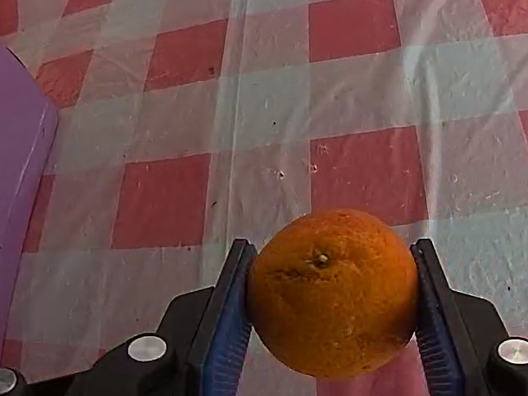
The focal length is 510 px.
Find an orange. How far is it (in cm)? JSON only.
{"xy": [335, 284], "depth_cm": 9.5}
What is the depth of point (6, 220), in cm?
25.0
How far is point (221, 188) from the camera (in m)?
0.27
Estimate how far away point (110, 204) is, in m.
0.27
